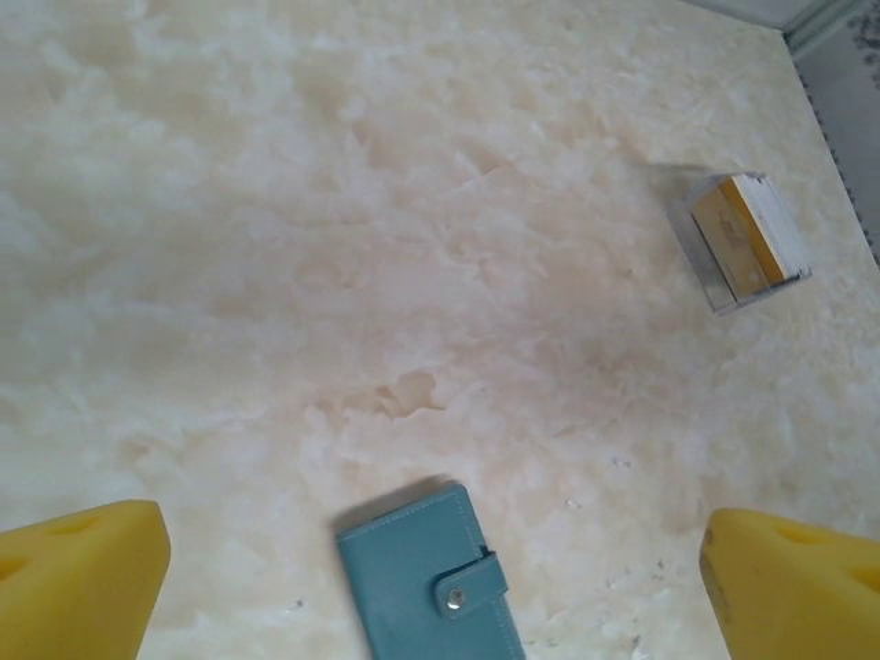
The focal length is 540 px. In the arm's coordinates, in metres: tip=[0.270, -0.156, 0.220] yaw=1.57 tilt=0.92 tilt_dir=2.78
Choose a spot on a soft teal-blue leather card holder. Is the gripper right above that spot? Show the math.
Soft teal-blue leather card holder: pixel (426, 578)
Spot straight below the gripper: (258, 541)
Offset right in the image ≈ 0.086 m
Offset up in the image ≈ -0.017 m
Image right, in the arm's axes = (cos(yaw), sin(yaw)) = (cos(1.57), sin(1.57)) = (0.001, 1.000)
Image up, in the arm's axes = (-sin(yaw), cos(yaw)) = (-1.000, 0.001)
Move = offset right × image right + offset up × image up = 0.086 × (0.001, 1.000) + (-0.017) × (-1.000, 0.001) = (0.017, 0.086) m
New position = tip + move = (0.270, -0.156) + (0.017, 0.086) = (0.287, -0.070) m
Length of the move = √(0.017² + 0.086²) = 0.088 m
Lined up (within 0.02 m)? 0.088 ≥ 0.02, so no
